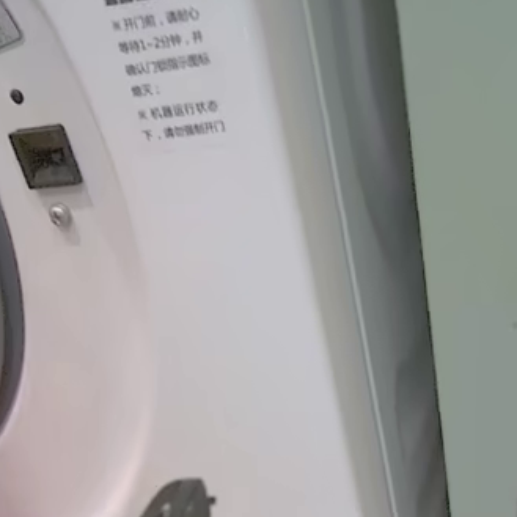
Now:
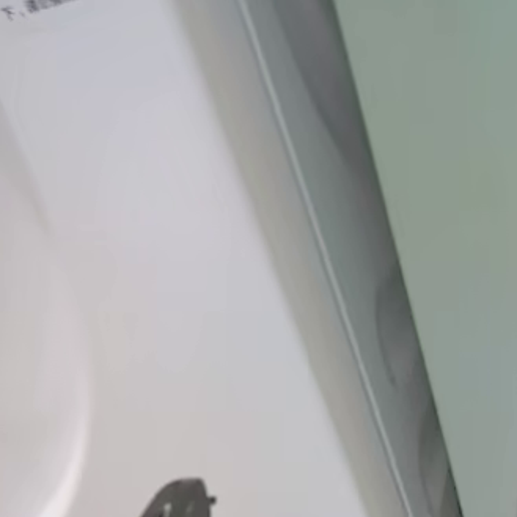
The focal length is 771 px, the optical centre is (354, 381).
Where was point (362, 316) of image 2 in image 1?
[393, 400]
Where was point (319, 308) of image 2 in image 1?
[360, 392]
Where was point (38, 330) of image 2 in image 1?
[108, 379]
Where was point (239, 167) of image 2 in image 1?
[315, 274]
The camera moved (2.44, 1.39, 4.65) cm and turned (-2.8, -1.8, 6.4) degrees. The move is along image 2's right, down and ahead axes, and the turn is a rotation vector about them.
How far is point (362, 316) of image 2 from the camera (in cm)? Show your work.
In image 1: (393, 400)
Lens distortion: small
Without the rotation = (393, 400) rotated by (2.8, 1.8, -6.4) degrees = (417, 357)
Disparity in x = 417 − 362 = 55 px
Pixels from centre = 417 − 354 = 63 px
Depth = (focal length × move right − pixels from centre × move ahead) / disparity = (771 × 2.44 − 63 × 4.65) / 55 = (1881.24 − 292.95) / 55 = 1588.29 / 55 = 28.9 cm
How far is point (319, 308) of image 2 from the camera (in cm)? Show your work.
In image 1: (360, 392)
Lens distortion: small
Without the rotation = (360, 392) rotated by (2.8, 1.8, -6.4) degrees = (383, 352)
Disparity in x = 383 − 319 = 64 px
Pixels from centre = 383 − 354 = 29 px
Depth = (focal length × move right − pixels from centre × move ahead) / disparity = (771 × 2.44 − 29 × 4.65) / 64 = (1881.24 − 134.85) / 64 = 1746.39 / 64 = 27.3 cm
